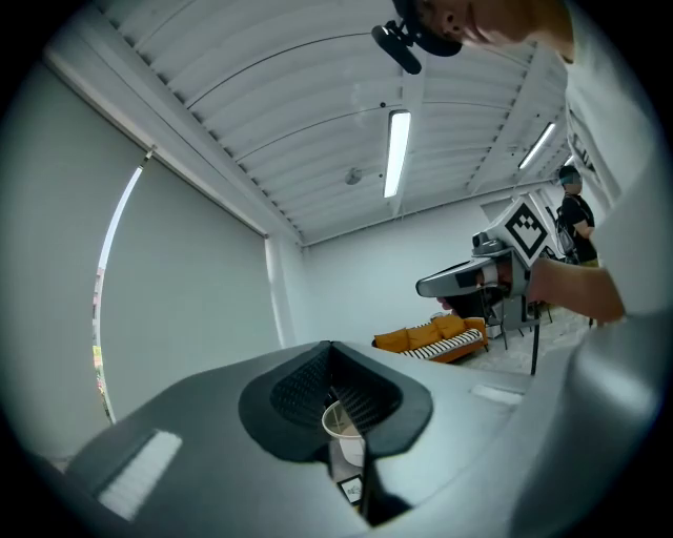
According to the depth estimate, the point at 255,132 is 115 cm from the camera.
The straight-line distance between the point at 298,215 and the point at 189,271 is 190 cm.
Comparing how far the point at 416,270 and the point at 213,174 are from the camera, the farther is the point at 416,270.
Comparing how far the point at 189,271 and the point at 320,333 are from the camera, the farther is the point at 320,333.
